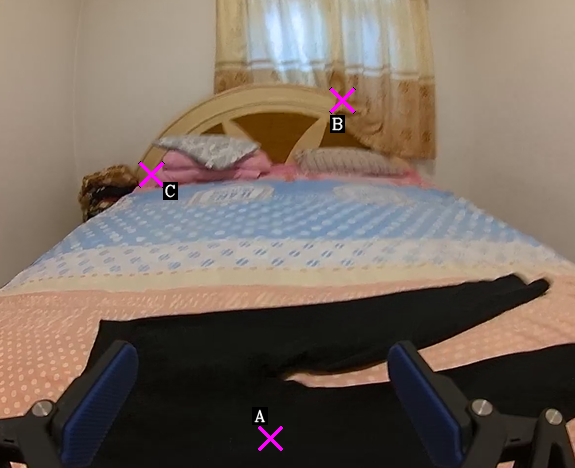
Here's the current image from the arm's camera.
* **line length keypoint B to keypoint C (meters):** 1.3
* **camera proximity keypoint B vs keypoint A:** keypoint A
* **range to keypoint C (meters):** 1.8
